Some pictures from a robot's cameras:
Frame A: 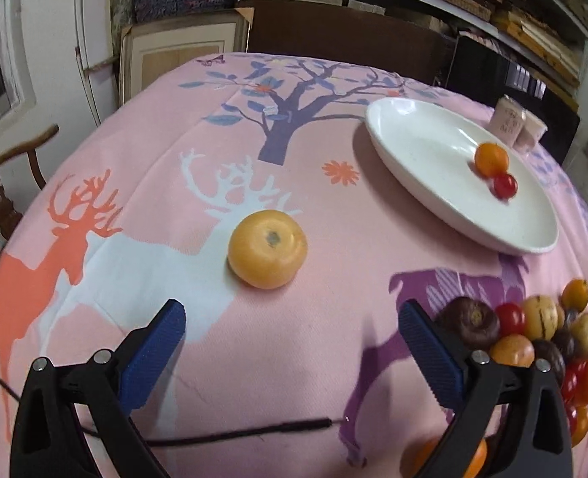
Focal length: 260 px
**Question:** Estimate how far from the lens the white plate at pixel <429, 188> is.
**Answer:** 0.160 m

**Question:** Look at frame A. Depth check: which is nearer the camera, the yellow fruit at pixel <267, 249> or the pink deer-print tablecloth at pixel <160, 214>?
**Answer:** The yellow fruit

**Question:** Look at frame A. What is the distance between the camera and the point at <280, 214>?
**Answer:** 0.143 m

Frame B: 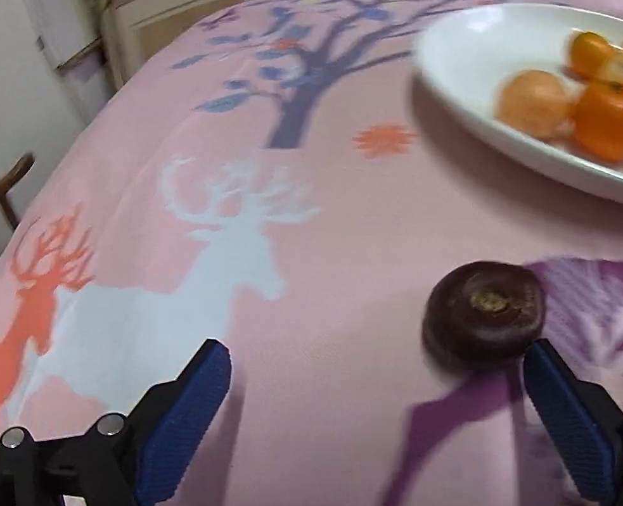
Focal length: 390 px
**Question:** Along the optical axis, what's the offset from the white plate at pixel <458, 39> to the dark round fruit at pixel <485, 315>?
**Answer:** -0.123 m

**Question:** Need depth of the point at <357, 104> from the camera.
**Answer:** 0.241 m

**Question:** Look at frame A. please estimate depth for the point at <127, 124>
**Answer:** 0.230 m

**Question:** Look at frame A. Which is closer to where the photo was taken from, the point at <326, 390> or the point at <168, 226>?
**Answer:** The point at <326, 390>

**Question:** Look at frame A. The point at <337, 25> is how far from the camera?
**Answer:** 0.779 m

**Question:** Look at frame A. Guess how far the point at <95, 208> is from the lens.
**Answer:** 0.156 m

